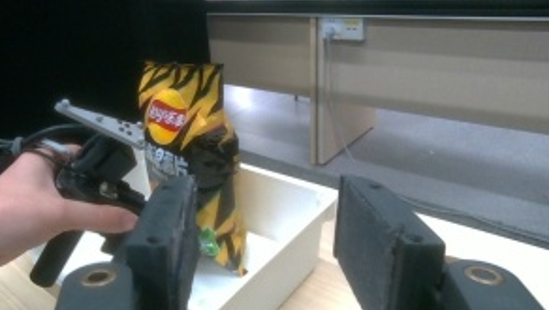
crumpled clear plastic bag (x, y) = Not in this picture
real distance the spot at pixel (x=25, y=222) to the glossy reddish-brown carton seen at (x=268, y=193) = Not in view
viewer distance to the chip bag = 40 cm
